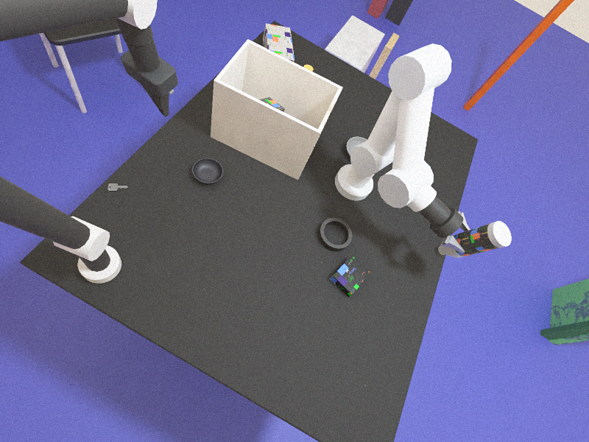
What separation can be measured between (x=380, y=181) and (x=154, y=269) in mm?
595

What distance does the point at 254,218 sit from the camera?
97.7 cm

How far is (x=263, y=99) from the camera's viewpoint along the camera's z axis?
1019 millimetres

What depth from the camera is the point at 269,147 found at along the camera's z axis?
100.1 centimetres

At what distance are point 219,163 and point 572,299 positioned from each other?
223.3 centimetres

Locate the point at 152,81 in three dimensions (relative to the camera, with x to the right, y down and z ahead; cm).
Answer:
(-26.2, -25.8, 63.9)

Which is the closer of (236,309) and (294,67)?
(236,309)

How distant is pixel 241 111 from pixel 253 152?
14.7 cm

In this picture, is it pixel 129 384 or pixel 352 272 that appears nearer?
pixel 352 272

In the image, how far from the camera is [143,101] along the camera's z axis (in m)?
2.088

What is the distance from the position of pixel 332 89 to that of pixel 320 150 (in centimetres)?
21.4

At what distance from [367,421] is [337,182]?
0.651 m

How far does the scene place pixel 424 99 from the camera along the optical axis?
74.7 centimetres

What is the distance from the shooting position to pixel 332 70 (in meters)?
1.349

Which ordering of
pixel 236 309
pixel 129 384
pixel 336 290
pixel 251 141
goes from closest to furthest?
pixel 236 309 → pixel 336 290 → pixel 251 141 → pixel 129 384

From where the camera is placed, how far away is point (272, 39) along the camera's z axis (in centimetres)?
124.4

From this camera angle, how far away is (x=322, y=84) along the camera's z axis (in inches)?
39.02

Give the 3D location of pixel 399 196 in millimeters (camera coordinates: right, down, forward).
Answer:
(250, -59, 823)

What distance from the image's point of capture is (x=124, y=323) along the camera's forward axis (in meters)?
0.778

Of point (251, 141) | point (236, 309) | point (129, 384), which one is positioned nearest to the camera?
point (236, 309)

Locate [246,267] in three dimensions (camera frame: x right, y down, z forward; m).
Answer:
(-0.127, 0.121, 0.908)

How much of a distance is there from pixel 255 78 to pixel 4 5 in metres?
0.787
